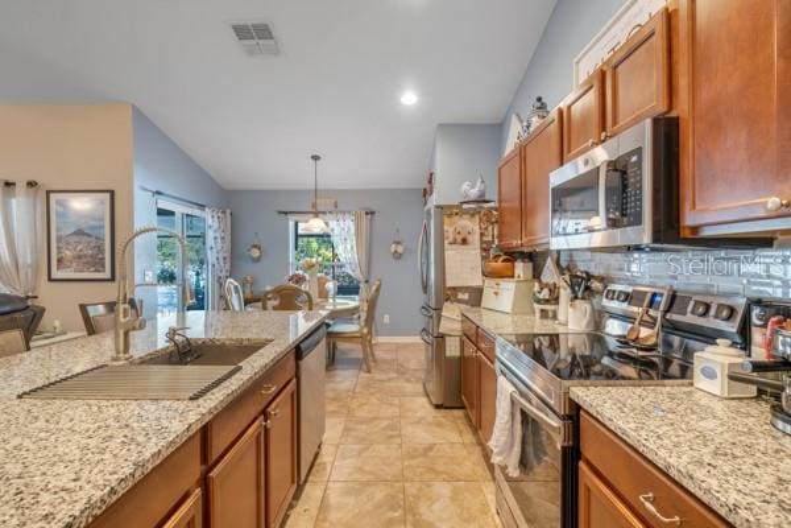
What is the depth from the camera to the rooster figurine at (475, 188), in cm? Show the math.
Opposite edges: (480, 174), (480, 200)
Actual span parallel to the image plane ≈ 21.2 cm
Apparent span = 200 - 174 = 26 px
Focal length ≈ 400 px
Distance from the camera = focal length · actual span / apparent span = 400 · 21.2 / 26 = 326.2 cm
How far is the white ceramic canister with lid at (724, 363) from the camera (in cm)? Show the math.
Opposite edges: (693, 386), (755, 386)
Actual span parallel to the image plane ≈ 16.7 cm
Apparent span = 755 - 693 = 62 px
Distance from the camera = focal length · actual span / apparent span = 400 · 16.7 / 62 = 107.7 cm
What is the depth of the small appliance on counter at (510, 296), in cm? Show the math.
Opposite edges: (481, 296), (532, 296)
Actual span parallel to the image plane ≈ 35.3 cm
Apparent span = 532 - 481 = 51 px
Distance from the camera = focal length · actual span / apparent span = 400 · 35.3 / 51 = 276.9 cm
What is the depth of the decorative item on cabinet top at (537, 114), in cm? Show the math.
Opposite edges: (543, 97), (523, 137)
Actual span parallel to the image plane ≈ 28.0 cm
Apparent span = √((543 - 523)² + (137 - 97)²) = 45 px
Distance from the camera = focal length · actual span / apparent span = 400 · 28.0 / 45 = 248.9 cm
